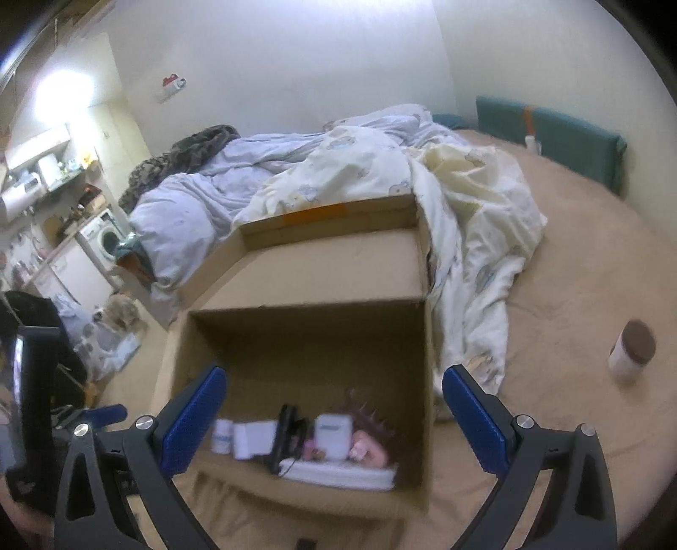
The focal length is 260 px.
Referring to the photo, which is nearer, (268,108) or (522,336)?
(522,336)

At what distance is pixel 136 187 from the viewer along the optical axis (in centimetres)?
75.5

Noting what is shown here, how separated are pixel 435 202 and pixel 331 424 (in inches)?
12.72

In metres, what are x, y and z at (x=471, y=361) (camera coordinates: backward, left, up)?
(-0.278, -0.165, -0.082)

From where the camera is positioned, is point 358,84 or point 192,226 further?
point 358,84

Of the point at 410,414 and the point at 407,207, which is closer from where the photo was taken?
the point at 410,414

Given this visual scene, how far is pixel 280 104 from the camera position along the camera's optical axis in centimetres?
124.7

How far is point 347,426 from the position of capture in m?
0.257

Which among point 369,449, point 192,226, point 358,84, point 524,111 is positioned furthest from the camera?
point 358,84

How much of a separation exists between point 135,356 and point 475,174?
5.975 ft

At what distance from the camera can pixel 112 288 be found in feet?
6.680

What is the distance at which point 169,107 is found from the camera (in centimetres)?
109.0

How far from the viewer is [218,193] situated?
2.312 feet

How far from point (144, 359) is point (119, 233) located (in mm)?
1916

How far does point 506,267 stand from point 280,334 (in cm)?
34.4

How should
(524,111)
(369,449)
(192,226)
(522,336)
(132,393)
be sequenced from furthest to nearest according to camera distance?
(132,393), (524,111), (192,226), (522,336), (369,449)

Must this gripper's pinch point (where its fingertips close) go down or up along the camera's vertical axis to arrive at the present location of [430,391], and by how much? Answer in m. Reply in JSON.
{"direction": "down", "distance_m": 0.036}

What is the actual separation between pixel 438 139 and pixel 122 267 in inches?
34.52

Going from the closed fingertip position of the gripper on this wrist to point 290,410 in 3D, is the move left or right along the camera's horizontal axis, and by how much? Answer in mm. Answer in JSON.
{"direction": "left", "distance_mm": 56}

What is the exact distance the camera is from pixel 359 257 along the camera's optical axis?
11.80 inches

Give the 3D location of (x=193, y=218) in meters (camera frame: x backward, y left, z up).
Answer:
(-0.538, 0.343, 0.180)

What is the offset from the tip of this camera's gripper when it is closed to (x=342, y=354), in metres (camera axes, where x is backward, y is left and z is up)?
(-0.183, -0.006, -0.038)

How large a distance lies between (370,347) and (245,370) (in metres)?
0.181

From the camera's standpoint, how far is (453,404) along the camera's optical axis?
0.095 m

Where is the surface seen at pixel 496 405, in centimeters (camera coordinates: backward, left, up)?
(-7.3, -5.7, -4.0)

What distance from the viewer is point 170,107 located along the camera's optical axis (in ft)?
3.577

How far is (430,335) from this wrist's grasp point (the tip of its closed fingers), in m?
0.096
